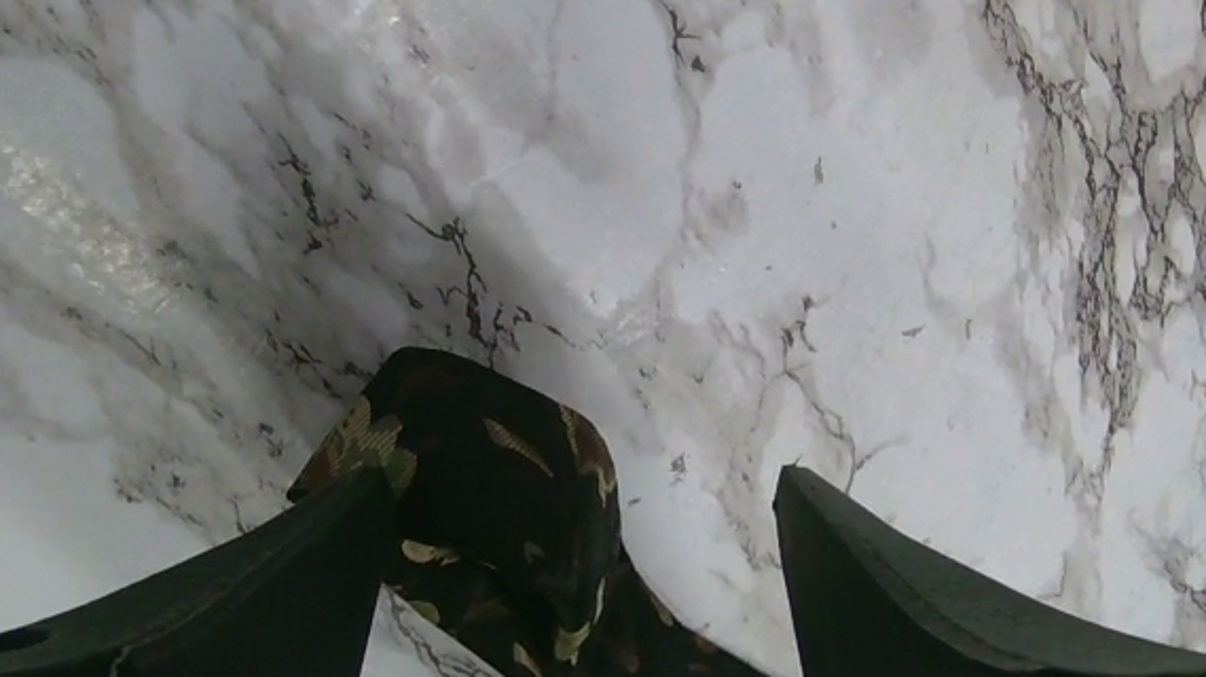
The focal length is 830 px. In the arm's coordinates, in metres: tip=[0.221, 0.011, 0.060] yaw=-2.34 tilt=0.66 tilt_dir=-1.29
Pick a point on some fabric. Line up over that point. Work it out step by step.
Fabric: pixel (513, 559)
Spot straight below the gripper: (554, 447)
Gap right in the picture ≈ -0.010 m
Gap up in the picture ≈ -0.021 m
Picture right, in the arm's axes = (cos(yaw), sin(yaw)) = (cos(-2.34), sin(-2.34)) = (-0.696, -0.718)
Picture up, in the arm's axes = (-sin(yaw), cos(yaw)) = (0.718, -0.696)
Move = gap right · picture right + gap up · picture up = -0.010 · (-0.696, -0.718) + (-0.021) · (0.718, -0.696) = (-0.008, 0.022) m
New position = tip + move = (0.221, 0.011) + (-0.008, 0.022) = (0.213, 0.033) m
Distance to move = √((-0.008)² + 0.022²) = 0.023 m
Lined up before the move (within 0.02 m)? 0.023 ≥ 0.02, so no
